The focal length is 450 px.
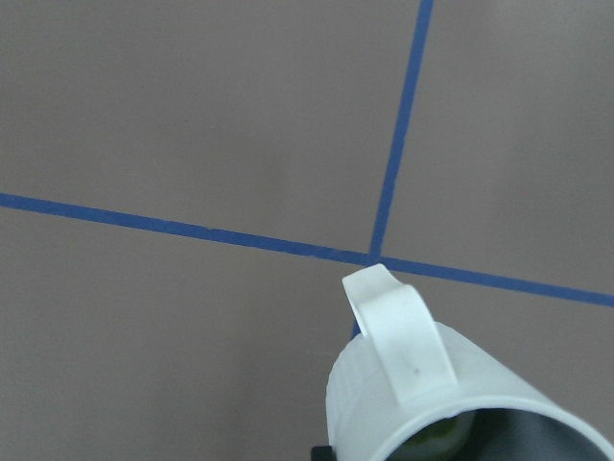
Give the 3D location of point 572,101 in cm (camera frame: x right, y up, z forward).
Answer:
(21.4, 10.6, 35.9)

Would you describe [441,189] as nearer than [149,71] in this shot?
No

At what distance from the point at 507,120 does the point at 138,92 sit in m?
0.286

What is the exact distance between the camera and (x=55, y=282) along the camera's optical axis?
1.112ft

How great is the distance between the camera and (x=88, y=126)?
1.080 ft

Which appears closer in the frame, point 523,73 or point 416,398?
point 416,398

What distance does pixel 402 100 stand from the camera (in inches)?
13.66

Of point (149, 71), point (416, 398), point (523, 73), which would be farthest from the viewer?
point (523, 73)

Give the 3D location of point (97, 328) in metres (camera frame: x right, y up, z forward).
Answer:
(-0.163, -0.074, 0.345)

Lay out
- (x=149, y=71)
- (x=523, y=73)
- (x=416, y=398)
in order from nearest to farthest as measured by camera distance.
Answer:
(x=416, y=398)
(x=149, y=71)
(x=523, y=73)

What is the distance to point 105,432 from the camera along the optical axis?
0.354 metres

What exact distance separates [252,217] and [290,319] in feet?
0.284

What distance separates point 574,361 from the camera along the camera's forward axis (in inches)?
15.10

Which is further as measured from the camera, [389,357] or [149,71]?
[149,71]

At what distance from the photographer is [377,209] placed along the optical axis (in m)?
0.354

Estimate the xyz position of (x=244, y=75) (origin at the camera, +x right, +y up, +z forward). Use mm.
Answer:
(-47, 118, 335)

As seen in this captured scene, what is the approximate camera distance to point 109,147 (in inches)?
13.07

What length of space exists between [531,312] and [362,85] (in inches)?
9.21

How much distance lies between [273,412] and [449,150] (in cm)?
25.4

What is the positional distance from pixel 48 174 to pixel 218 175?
12.4cm

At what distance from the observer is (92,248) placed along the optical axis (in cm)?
33.8

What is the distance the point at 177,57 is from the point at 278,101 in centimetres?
8.0

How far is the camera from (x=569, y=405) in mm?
387
